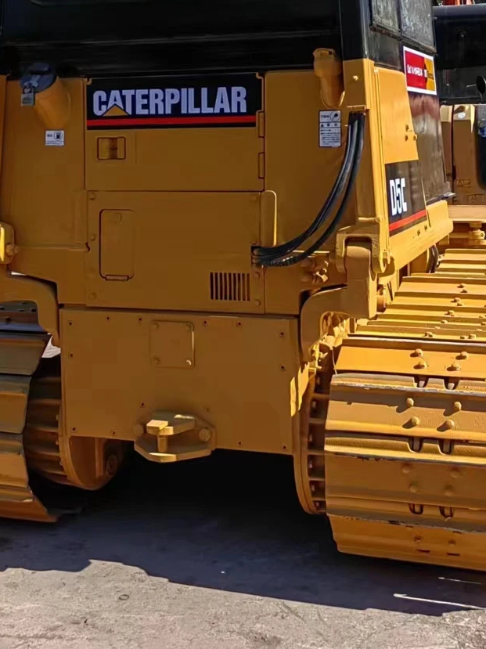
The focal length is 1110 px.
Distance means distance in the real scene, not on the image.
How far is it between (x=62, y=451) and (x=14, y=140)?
4.01ft

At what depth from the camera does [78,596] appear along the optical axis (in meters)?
4.01

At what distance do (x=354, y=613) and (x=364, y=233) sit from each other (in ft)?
4.18

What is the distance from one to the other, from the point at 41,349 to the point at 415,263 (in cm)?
177

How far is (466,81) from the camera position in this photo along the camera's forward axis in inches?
393

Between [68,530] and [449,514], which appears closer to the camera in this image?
[449,514]

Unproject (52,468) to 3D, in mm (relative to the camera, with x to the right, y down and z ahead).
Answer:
(-759, 566, 4477)

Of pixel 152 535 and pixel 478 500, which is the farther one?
pixel 152 535

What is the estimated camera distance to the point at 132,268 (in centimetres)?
415

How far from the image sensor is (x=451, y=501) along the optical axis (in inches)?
146

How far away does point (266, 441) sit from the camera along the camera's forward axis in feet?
13.3

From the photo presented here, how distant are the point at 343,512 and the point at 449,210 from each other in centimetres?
287

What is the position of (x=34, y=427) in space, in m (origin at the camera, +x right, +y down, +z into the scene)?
(-0.82, 0.40, 4.41)

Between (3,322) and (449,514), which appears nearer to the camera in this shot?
(449,514)

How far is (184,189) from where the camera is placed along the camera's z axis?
4052 mm

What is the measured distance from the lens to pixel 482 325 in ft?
13.5

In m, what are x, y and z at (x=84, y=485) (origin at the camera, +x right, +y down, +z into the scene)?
(-0.64, 0.65, 4.58)

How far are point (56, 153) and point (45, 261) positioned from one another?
42 centimetres

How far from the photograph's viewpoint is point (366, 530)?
390 cm

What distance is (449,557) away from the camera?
387cm

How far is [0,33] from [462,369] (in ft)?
7.06
